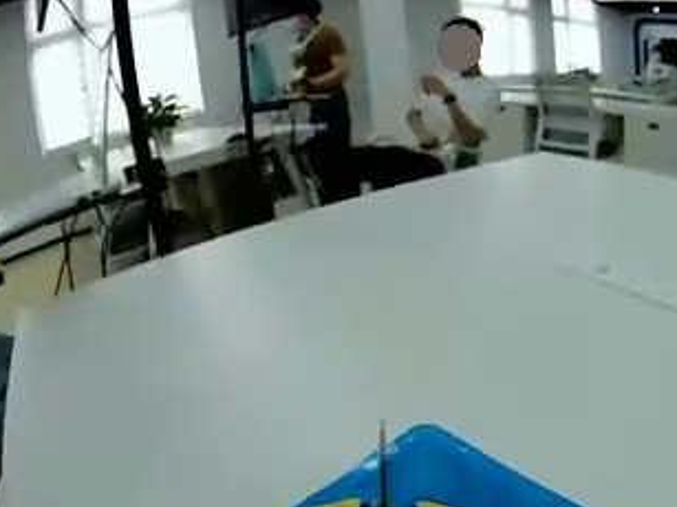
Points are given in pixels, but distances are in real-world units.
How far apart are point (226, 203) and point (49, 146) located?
7.408ft

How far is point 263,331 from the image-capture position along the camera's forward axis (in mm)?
430

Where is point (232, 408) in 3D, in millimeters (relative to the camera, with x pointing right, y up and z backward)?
(-81, -115, -329)

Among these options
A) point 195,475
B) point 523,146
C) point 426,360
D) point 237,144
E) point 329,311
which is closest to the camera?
point 195,475

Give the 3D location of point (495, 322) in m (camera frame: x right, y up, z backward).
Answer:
(0.137, -0.061, -0.391)

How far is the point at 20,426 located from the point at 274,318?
27.0 cm

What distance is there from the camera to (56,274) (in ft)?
10.10

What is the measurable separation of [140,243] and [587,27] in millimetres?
6497

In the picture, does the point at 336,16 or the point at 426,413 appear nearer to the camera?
the point at 426,413

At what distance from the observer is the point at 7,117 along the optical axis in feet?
10.79

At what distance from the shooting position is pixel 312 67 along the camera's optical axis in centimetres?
222.0

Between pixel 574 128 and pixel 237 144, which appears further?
pixel 574 128

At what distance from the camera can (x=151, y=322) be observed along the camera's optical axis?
1.561 ft

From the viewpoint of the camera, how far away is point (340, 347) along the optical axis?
390 mm

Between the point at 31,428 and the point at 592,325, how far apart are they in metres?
0.50

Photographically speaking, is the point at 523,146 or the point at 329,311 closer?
the point at 329,311

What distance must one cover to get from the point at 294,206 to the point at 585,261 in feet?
6.97

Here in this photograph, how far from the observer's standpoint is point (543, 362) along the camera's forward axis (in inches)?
12.86

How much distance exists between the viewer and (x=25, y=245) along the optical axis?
3675 millimetres

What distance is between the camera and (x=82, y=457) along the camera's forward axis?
285 millimetres

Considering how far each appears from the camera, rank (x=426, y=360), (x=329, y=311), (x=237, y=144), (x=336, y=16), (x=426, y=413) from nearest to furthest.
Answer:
1. (x=426, y=413)
2. (x=426, y=360)
3. (x=329, y=311)
4. (x=237, y=144)
5. (x=336, y=16)

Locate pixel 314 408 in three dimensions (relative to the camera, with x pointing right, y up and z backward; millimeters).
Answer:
(-19, -110, -319)

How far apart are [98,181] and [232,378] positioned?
52.8cm
